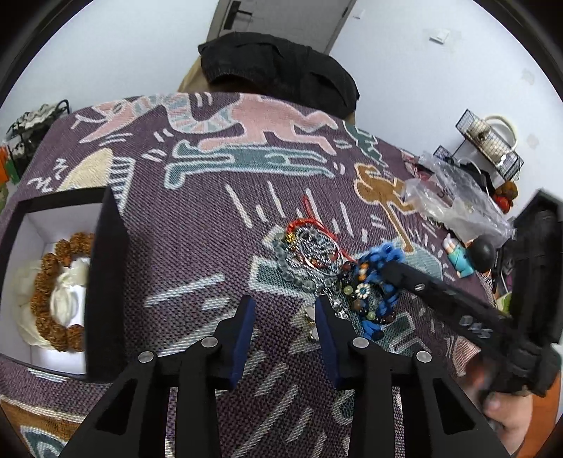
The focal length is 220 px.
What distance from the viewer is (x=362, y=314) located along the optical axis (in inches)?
6.74

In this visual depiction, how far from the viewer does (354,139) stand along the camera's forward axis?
0.40 metres

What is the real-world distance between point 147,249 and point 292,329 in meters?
0.13

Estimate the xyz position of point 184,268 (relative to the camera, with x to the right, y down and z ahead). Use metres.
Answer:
(-0.076, 0.018, 0.154)

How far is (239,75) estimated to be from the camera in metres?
0.38

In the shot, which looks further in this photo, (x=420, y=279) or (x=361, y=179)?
(x=361, y=179)

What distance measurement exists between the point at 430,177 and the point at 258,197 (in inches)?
14.25

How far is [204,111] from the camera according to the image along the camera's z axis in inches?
11.23

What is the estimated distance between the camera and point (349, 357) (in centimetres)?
6.9

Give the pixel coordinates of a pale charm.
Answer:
(310, 317)

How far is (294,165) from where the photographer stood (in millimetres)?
277

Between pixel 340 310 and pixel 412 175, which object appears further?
pixel 412 175

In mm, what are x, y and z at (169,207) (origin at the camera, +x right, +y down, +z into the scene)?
(-105, -35, 179)

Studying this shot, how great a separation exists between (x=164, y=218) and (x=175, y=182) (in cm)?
4.9

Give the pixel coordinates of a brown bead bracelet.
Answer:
(53, 268)

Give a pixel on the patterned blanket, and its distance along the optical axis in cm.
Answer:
(197, 226), 17.8 cm

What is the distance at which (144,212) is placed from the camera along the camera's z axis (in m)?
0.17

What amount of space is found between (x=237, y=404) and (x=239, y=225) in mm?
148

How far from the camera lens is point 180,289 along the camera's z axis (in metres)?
0.14
